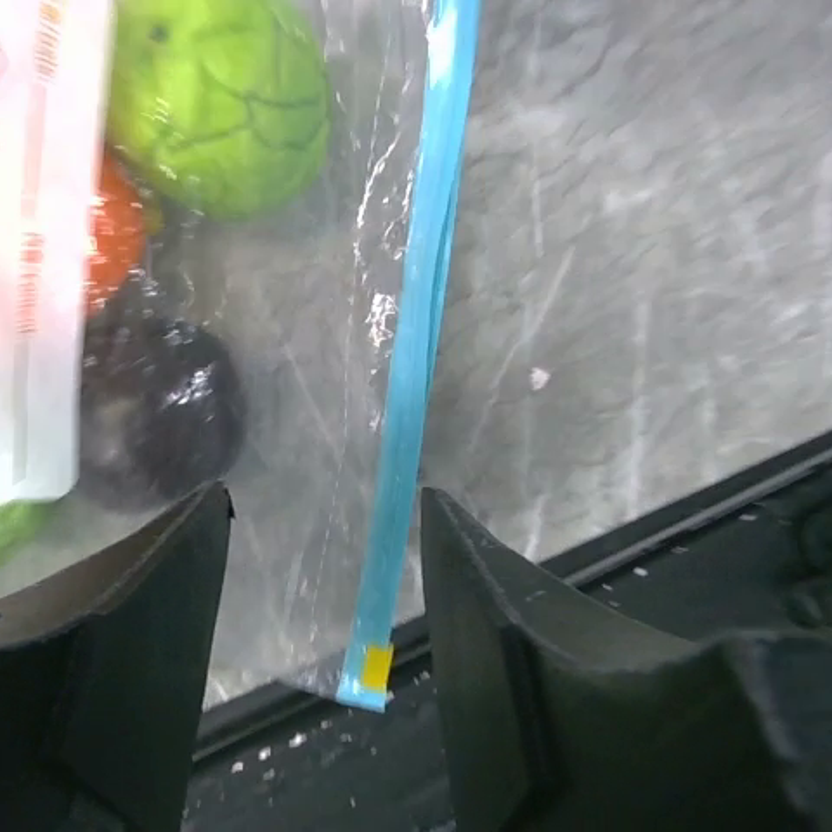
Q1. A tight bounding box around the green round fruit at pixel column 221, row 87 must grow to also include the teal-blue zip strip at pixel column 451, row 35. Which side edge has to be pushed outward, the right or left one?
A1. Right.

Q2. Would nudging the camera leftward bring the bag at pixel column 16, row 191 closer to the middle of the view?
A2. Yes.

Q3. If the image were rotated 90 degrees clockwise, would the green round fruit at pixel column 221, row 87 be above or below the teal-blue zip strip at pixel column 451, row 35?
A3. Above.

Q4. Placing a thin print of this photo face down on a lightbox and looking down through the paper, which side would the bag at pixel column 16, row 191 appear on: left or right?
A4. Right.

